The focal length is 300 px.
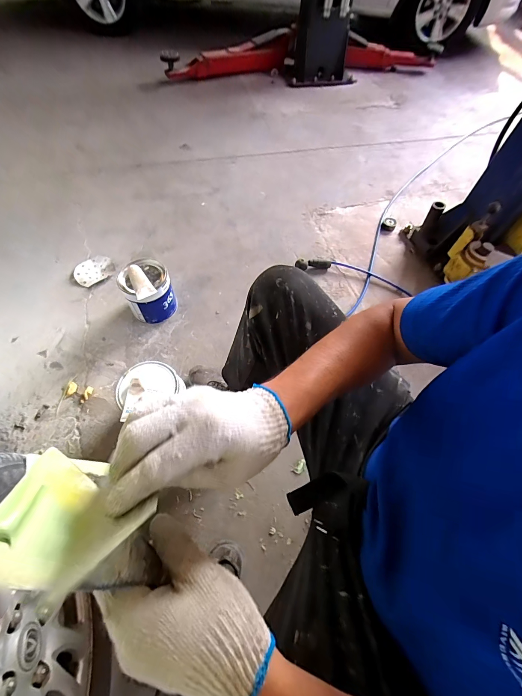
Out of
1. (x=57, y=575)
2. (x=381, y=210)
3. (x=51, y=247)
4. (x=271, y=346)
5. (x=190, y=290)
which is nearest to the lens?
(x=57, y=575)

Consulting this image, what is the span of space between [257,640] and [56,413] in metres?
0.877

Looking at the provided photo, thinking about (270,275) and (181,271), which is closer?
(270,275)

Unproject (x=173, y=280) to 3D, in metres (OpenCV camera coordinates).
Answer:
(-0.319, -0.246, 1.091)

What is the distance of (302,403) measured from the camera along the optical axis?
0.912 ft

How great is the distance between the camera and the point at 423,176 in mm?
1592

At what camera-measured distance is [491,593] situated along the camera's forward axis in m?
0.203

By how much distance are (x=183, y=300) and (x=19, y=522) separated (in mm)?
917

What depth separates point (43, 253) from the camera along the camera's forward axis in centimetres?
122.0

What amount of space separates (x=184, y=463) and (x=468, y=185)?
6.810 ft

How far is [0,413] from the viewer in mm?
859

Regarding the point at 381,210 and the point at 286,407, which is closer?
the point at 286,407

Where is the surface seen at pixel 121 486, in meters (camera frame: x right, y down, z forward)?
(-0.090, 0.089, 0.193)

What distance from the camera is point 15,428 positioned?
82.9 centimetres

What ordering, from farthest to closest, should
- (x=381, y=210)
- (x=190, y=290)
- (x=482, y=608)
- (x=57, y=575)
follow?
(x=381, y=210) → (x=190, y=290) → (x=482, y=608) → (x=57, y=575)

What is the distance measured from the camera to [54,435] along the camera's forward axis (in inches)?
32.63

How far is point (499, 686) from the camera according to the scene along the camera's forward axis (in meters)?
0.189

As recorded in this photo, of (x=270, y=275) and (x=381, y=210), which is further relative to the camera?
(x=381, y=210)

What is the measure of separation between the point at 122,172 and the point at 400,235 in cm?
133.2

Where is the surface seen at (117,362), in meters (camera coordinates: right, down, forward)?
(-0.450, 0.046, 0.942)

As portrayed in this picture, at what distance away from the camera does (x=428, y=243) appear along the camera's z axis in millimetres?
1181

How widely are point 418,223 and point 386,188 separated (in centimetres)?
29.9

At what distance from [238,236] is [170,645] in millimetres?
1218
